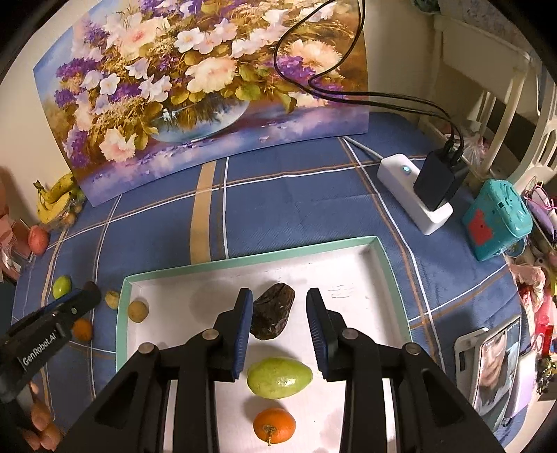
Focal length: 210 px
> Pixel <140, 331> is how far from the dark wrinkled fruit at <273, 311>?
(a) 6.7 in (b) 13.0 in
a
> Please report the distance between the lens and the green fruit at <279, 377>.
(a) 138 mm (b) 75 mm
a
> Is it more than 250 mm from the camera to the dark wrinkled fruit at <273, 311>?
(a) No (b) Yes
a
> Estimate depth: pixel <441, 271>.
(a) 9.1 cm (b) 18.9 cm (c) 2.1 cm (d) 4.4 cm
b
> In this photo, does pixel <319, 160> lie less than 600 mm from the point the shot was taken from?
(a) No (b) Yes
b
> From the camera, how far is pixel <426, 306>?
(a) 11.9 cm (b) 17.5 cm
b
